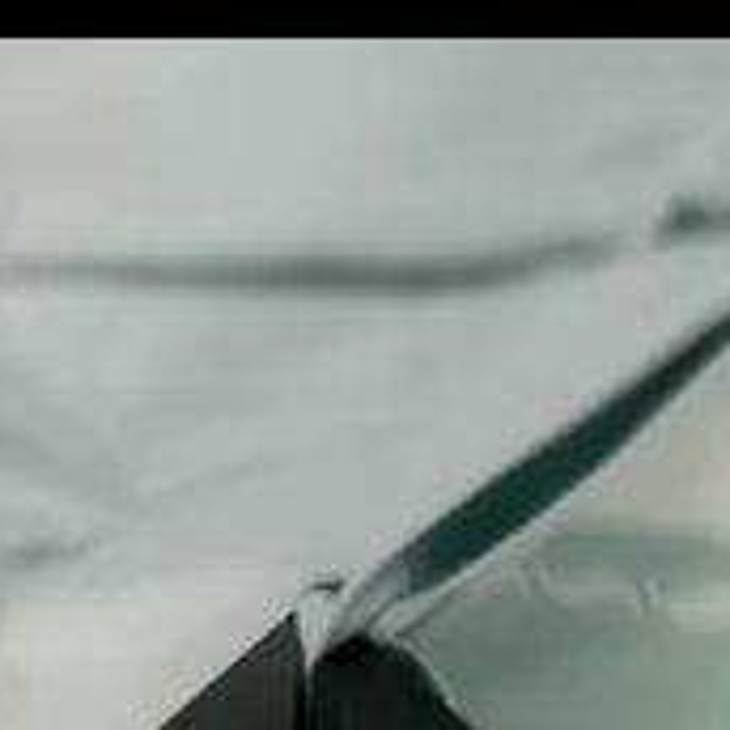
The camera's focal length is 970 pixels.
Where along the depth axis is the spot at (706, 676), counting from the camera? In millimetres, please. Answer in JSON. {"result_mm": 262}
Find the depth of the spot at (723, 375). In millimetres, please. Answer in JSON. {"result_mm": 265}
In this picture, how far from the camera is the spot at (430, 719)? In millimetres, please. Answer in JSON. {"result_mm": 138}
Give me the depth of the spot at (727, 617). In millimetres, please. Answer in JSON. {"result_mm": 261}
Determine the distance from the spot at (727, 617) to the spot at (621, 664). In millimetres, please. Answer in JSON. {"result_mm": 31}
